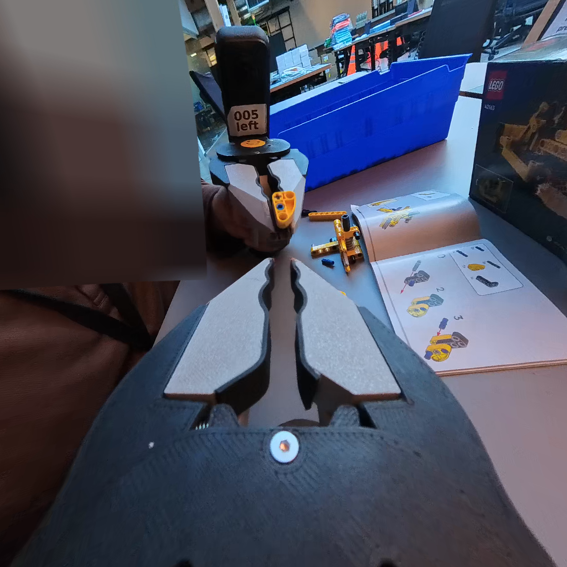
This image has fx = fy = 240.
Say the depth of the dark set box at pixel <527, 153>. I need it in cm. 18.8 cm
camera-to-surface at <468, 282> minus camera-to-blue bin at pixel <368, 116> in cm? -15.5 cm
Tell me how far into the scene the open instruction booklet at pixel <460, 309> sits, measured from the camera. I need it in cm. 18.0 cm
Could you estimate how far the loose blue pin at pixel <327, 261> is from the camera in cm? 26.4 cm
